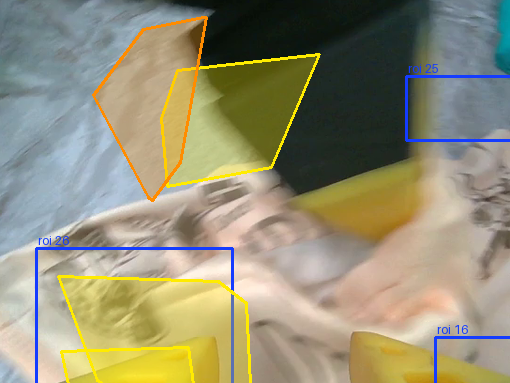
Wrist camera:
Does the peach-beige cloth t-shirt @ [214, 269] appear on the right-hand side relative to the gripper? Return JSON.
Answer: {"answer": false}
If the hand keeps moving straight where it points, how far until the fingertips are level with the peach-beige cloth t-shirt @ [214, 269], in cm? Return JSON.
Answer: {"answer_cm": 3.8}
